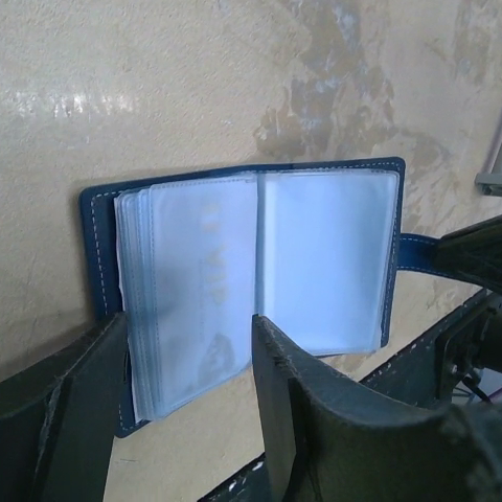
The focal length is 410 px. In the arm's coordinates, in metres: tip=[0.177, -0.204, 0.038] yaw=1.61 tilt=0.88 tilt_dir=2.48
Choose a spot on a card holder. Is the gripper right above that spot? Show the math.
Card holder: pixel (97, 213)
Spot straight below the gripper: (164, 309)
Error right in the image ≈ -0.023 m
Error up in the image ≈ 0.039 m
Image right, in the arm's axes = (cos(yaw), sin(yaw)) = (cos(1.61), sin(1.61)) = (-0.039, 0.999)
Image up, in the arm's axes = (-sin(yaw), cos(yaw)) = (-0.999, -0.039)
Move = error right · image right + error up · image up = -0.023 · (-0.039, 0.999) + 0.039 · (-0.999, -0.039) = (-0.038, -0.024) m
Goal = tip + move = (0.177, -0.204) + (-0.038, -0.024) = (0.139, -0.228) m
Distance to move = √((-0.038)² + (-0.024)²) = 0.045 m
Lined up (within 0.02 m)? 0.045 ≥ 0.02, so no
